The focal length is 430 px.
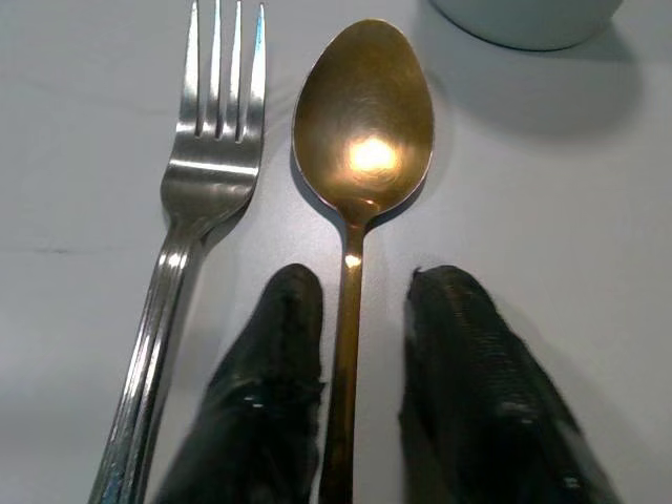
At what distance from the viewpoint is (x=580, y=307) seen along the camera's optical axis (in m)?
0.106

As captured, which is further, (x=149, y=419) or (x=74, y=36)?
(x=74, y=36)

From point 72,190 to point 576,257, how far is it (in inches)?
5.31

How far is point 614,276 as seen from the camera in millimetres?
110

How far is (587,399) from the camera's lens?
0.098 m

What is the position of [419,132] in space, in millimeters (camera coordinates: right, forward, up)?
(24, 122, 33)

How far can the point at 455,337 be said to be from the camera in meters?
0.077

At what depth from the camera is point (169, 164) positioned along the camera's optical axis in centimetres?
11.0

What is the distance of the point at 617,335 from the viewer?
4.10 inches

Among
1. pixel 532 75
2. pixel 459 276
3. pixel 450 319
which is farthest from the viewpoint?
pixel 532 75

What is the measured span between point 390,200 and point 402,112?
0.029 metres

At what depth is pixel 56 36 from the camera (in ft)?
0.426

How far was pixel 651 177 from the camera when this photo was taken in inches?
4.93

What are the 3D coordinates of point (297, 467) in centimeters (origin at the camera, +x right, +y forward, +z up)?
(-0.6, 6.6, -3.4)

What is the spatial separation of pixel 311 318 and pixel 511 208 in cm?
6.5

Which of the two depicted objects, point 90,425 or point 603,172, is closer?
point 90,425

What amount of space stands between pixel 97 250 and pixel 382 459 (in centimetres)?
8.4

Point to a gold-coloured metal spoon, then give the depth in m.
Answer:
[361,117], 0.122 m
